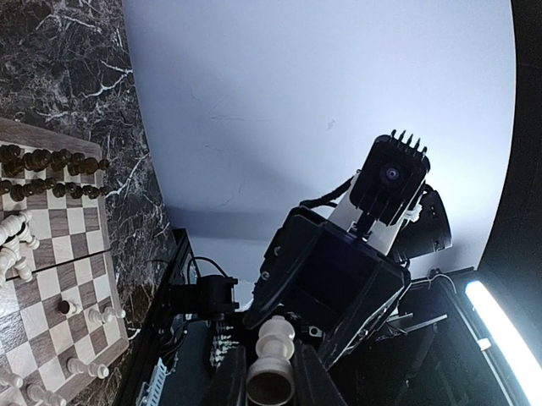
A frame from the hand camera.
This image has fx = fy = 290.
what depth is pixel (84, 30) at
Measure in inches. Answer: 12.8 inches
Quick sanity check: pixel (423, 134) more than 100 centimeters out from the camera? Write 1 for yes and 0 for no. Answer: 0
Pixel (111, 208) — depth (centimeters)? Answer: 40.9 centimeters
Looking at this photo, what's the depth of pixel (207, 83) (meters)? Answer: 0.581 meters
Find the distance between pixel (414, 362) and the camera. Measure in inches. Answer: 132.6 inches
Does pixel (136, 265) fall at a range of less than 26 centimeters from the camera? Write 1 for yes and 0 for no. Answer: 0
